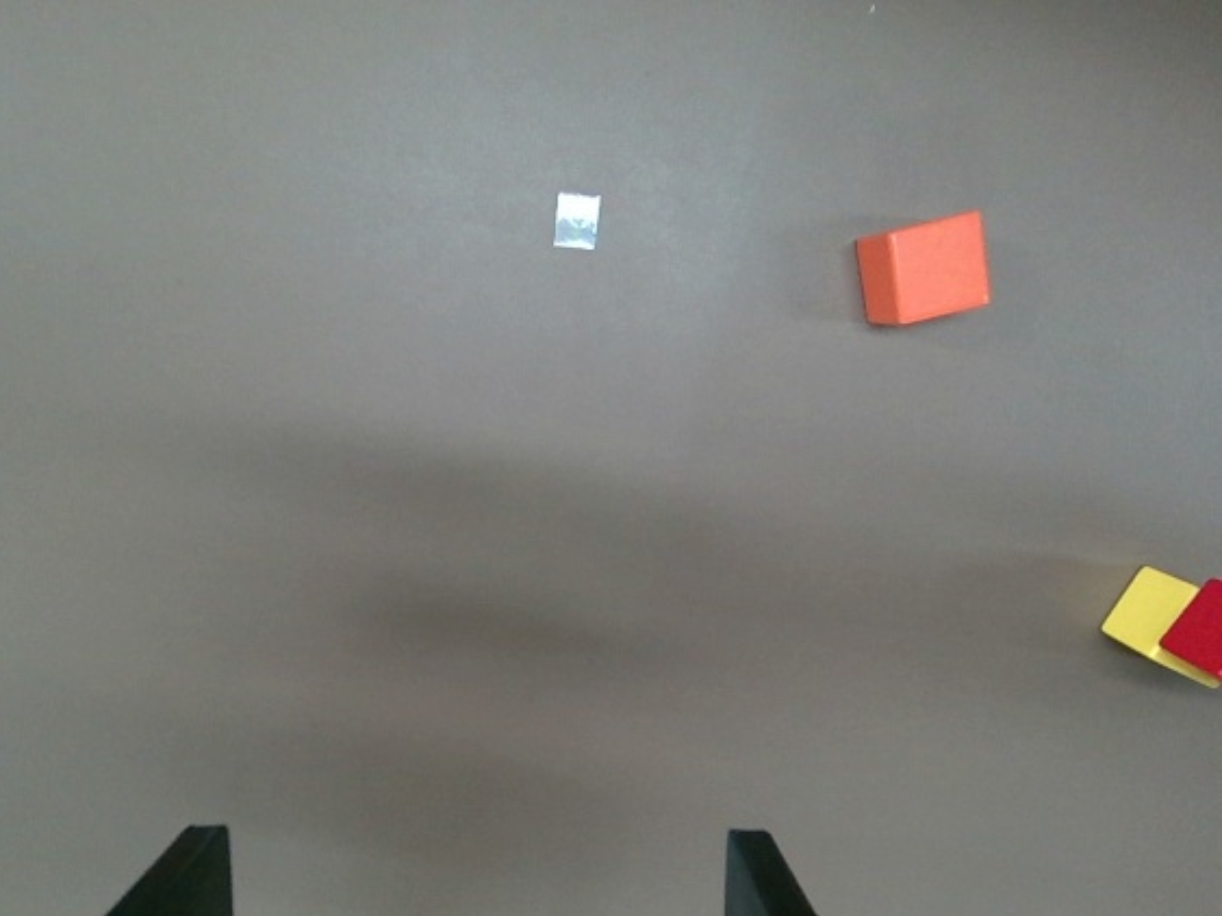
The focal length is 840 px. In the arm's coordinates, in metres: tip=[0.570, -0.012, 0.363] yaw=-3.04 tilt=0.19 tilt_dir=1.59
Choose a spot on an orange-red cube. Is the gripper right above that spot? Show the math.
Orange-red cube: pixel (925, 272)
Going straight down, the gripper lands at: (526, 468)
Error right in the picture ≈ 0.217 m
Error up in the picture ≈ 0.112 m
Picture right, in the arm's axes = (cos(yaw), sin(yaw)) = (cos(-3.04), sin(-3.04)) = (-0.995, -0.101)
Picture up, in the arm's axes = (-sin(yaw), cos(yaw)) = (0.101, -0.995)
Move = error right × picture right + error up × picture up = 0.217 × (-0.995, -0.101) + 0.112 × (0.101, -0.995) = (-0.205, -0.133) m
Goal = tip + move = (0.570, -0.012) + (-0.205, -0.133) = (0.365, -0.145) m
Distance to move = √((-0.205)² + (-0.133)²) = 0.244 m
Lined up (within 0.02 m)? 0.244 ≥ 0.02, so no
